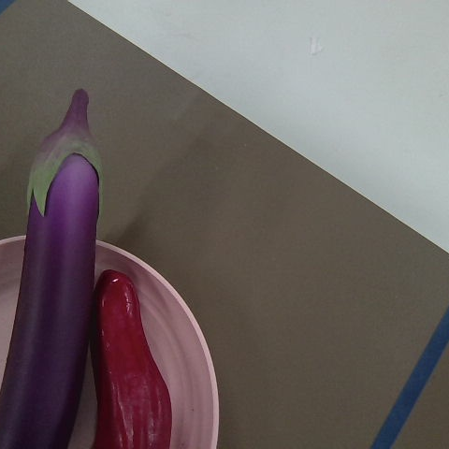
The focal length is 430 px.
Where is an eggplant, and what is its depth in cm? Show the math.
Pixel: (42, 381)
Opposite edges: (22, 267), (93, 279)
Size in pixels = sqrt((93 - 22)**2 + (279 - 267)**2) = 72 px
True size ~ 3.6 cm
Depth = focal length * true size / size in pixels = 430 * 3.6 / 72 = 21.5 cm
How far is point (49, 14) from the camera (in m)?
0.34
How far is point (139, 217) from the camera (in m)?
0.30
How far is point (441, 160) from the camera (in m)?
0.42
